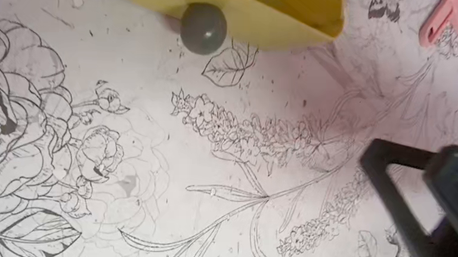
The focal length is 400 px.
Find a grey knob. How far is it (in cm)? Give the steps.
Position in the image: (201, 22)
Edges: (180, 28), (226, 28)
Size in pixels = 226 - 180 = 46 px
Actual size: about 2.6 cm
Distance from the camera = focal length * actual size / size in pixels = 400 * 2.6 / 46 = 22.6 cm
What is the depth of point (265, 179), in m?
0.33
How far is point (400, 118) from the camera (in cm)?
43.9
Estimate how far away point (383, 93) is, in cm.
41.6
